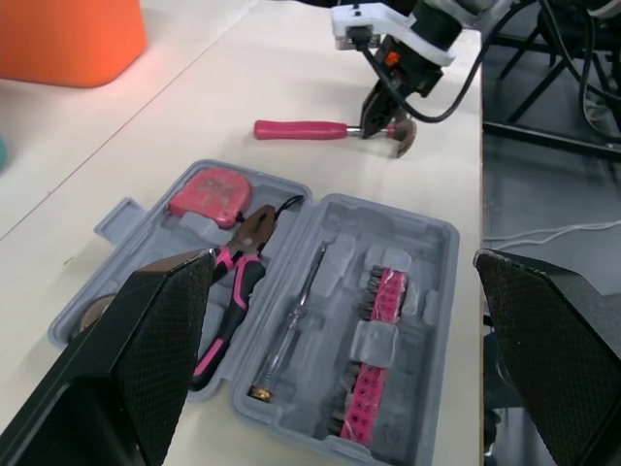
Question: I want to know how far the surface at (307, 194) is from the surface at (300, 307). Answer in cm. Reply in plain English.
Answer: The straight-line distance between the surface at (307, 194) and the surface at (300, 307) is 10.9 cm.

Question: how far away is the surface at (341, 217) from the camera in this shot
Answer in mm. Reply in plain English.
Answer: Along the camera's viewing axis, the surface at (341, 217) is 330 mm out.

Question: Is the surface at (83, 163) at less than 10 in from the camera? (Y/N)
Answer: N.

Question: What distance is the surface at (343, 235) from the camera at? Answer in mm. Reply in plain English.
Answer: The camera sees the surface at (343, 235) at a depth of 312 mm.

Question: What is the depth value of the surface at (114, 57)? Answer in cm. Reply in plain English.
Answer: The estimated depth of the surface at (114, 57) from the camera is 47.6 cm.

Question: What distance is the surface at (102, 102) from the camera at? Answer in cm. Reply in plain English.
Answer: From the lens, the surface at (102, 102) is about 46.0 cm away.

